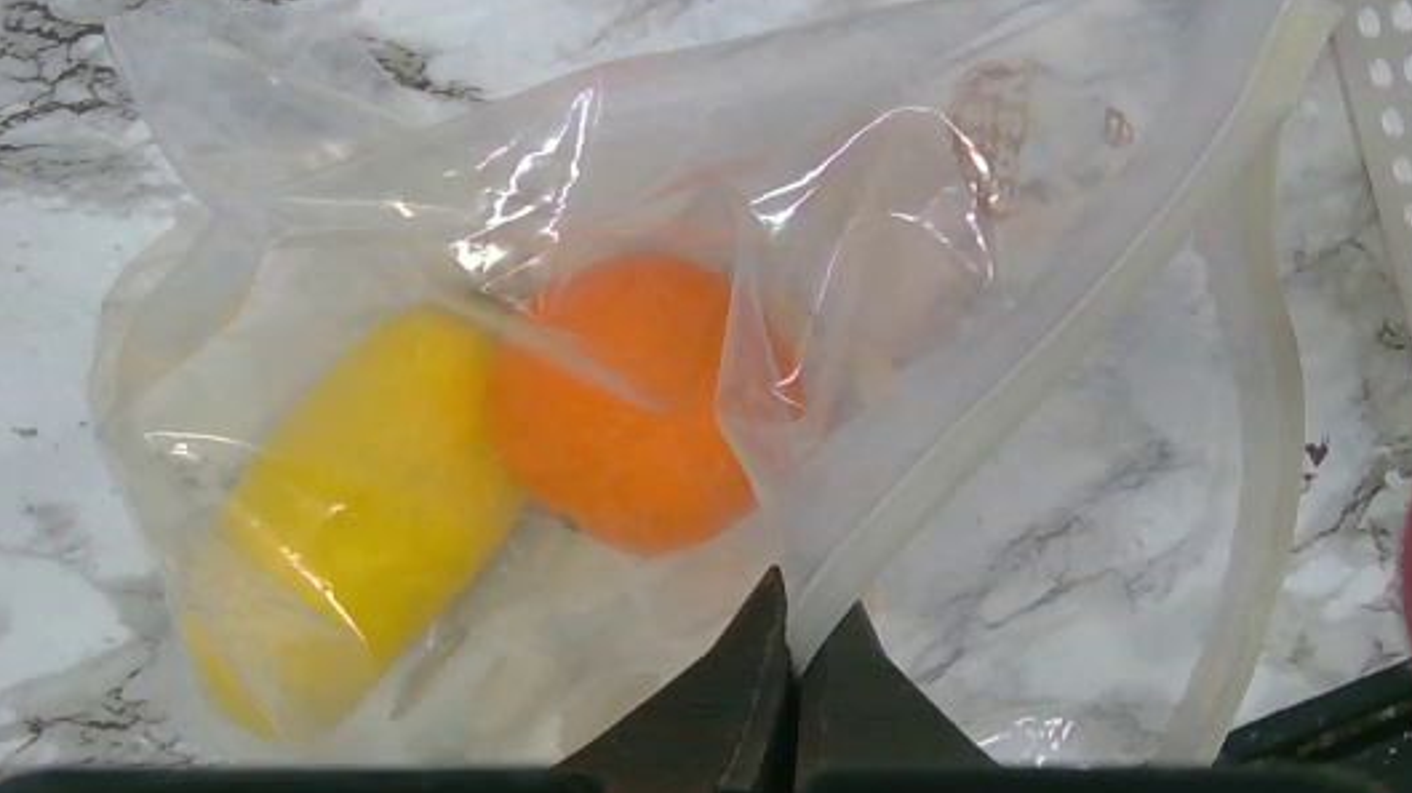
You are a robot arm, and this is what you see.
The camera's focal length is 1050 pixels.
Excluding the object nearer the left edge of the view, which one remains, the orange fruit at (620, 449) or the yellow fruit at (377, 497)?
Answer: The orange fruit
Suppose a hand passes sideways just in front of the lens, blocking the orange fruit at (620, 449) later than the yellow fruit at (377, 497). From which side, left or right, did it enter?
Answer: Left
